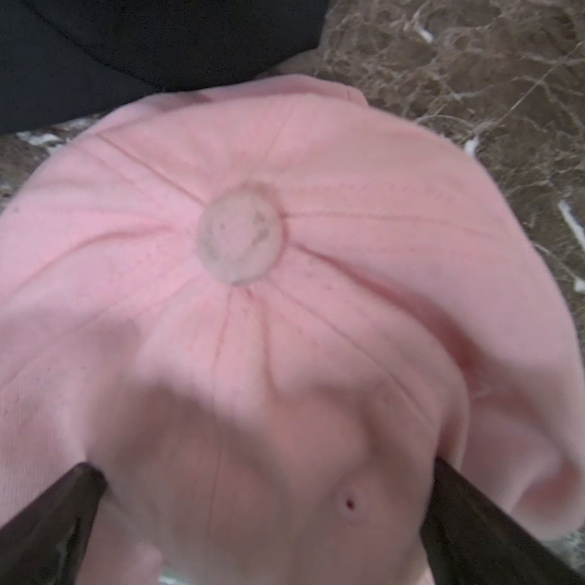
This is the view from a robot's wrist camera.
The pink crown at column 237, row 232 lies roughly 0.066m from the fingertips.
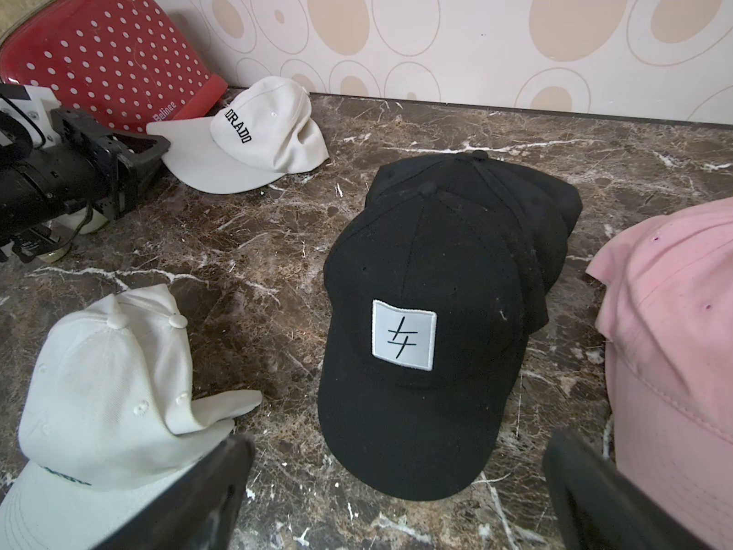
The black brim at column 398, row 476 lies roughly 0.170m from the fingertips.
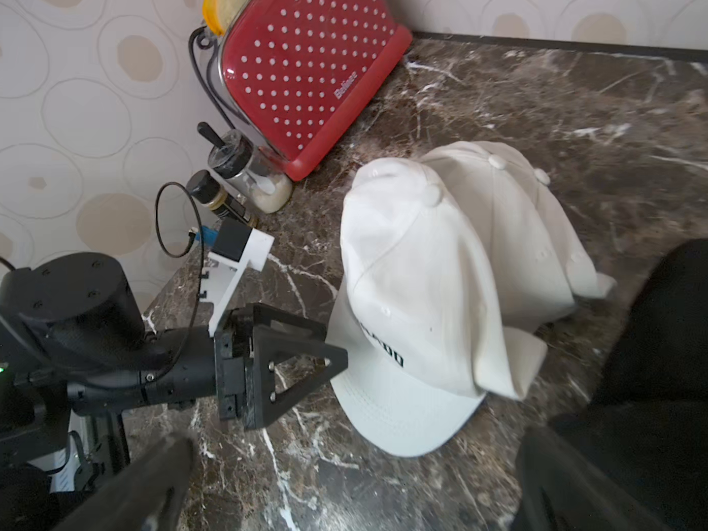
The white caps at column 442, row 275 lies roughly 0.120m from the fingertips.
